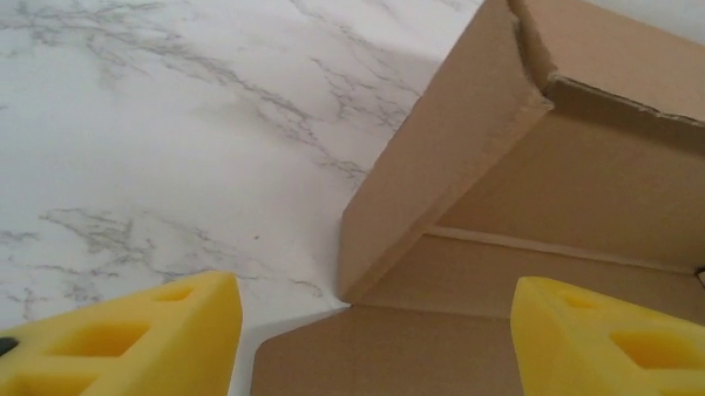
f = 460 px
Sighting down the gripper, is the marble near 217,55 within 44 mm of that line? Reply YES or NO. NO
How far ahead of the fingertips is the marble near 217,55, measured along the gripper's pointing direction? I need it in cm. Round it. About 22 cm.
